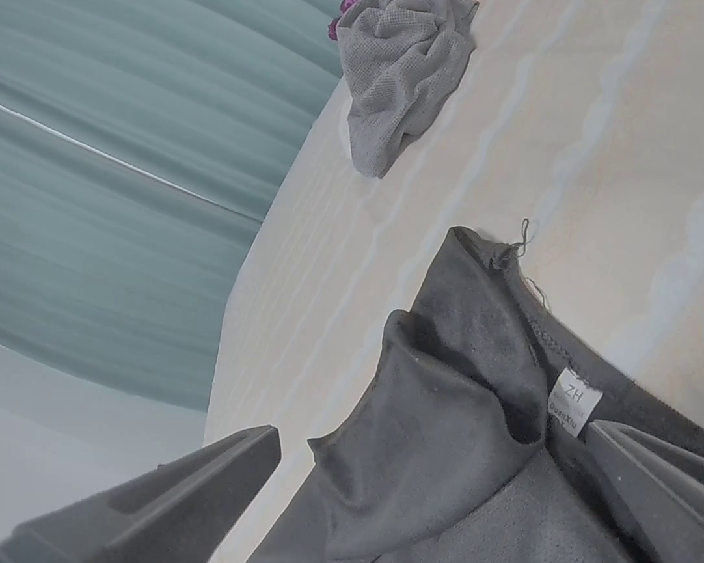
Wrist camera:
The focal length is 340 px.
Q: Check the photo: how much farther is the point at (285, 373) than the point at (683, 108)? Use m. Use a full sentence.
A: The depth of the point at (285, 373) exceeds that of the point at (683, 108) by 0.339 m.
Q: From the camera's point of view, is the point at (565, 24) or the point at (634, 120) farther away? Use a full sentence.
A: When the point at (634, 120) and the point at (565, 24) are compared by camera distance, the farther is the point at (565, 24).
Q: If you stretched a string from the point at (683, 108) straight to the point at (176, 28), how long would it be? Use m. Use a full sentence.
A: Measured point to point, the point at (683, 108) and the point at (176, 28) are 1.680 m apart.
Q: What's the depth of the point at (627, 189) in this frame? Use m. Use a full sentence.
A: The image puts the point at (627, 189) at a depth of 0.108 m.
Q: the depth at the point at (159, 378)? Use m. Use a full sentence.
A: The camera sees the point at (159, 378) at a depth of 2.202 m.
